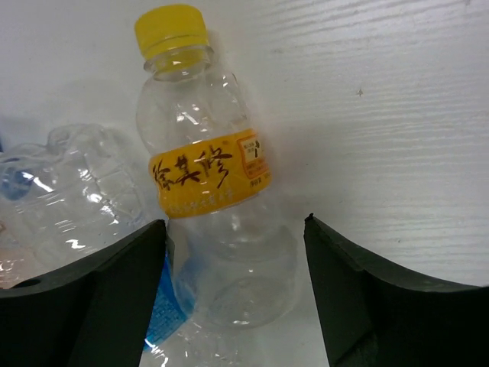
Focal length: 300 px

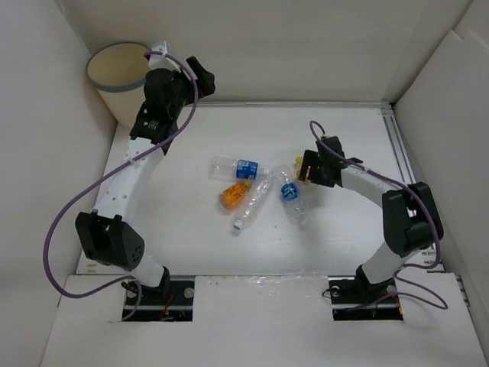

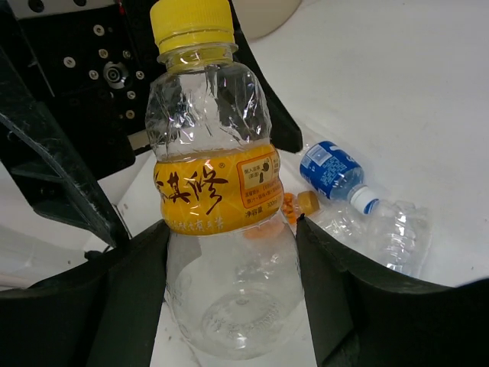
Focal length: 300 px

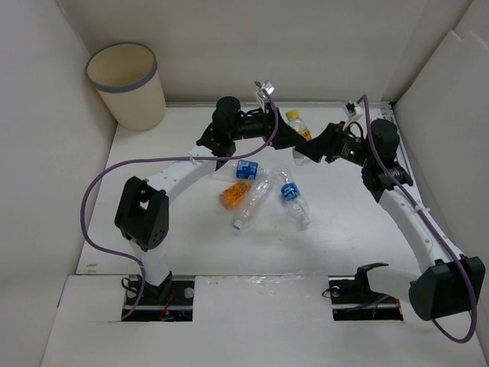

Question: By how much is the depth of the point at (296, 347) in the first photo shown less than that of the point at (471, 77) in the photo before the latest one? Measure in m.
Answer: 0.182m

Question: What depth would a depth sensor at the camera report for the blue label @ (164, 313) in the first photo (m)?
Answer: 0.163m

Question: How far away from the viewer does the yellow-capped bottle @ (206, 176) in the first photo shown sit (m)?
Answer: 0.123m

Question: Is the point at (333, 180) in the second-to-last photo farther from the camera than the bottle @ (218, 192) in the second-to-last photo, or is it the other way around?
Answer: the point at (333, 180) in the second-to-last photo

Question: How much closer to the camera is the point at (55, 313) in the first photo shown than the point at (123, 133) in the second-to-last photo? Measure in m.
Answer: 0.113m

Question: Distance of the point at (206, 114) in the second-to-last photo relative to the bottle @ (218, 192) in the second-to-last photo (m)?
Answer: 0.029m

